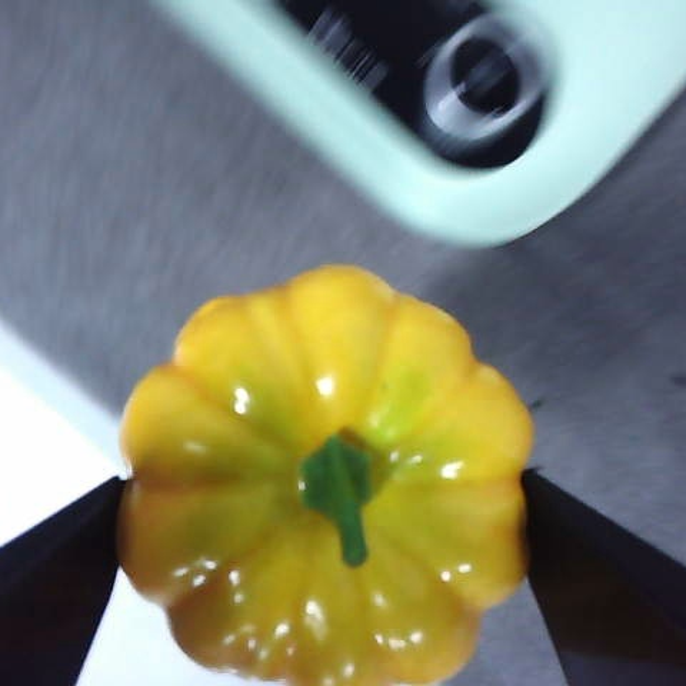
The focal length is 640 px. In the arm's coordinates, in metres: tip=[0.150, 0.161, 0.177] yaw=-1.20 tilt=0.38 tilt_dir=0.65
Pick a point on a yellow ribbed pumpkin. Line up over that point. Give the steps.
Yellow ribbed pumpkin: pixel (327, 479)
Where the gripper would land: (325, 495)
Error right in the image ≈ 0.002 m
Error up in the image ≈ 0.009 m
Image right, in the arm's axes = (cos(yaw), sin(yaw)) = (cos(-1.20), sin(-1.20)) = (0.362, -0.932)
Image up, in the arm's axes = (-sin(yaw), cos(yaw)) = (0.932, 0.362)
Move = error right × image right + error up × image up = 0.002 × (0.362, -0.932) + 0.009 × (0.932, 0.362) = (0.009, 0.001) m
New position = tip + move = (0.150, 0.161) + (0.009, 0.001) = (0.159, 0.162) m
Distance to move = √(0.009² + 0.001²) = 0.009 m
Lined up already (within 0.02 m)? 0.009 < 0.02, so yes
